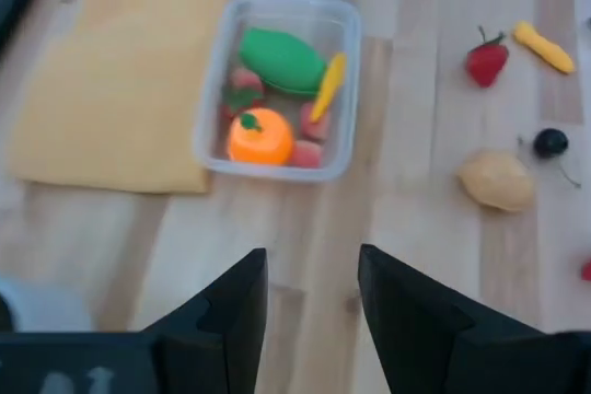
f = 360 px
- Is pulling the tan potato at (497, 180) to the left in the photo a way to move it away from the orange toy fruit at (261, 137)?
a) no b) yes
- a)
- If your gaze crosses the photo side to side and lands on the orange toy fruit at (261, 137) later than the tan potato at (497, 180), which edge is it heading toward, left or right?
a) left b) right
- a)
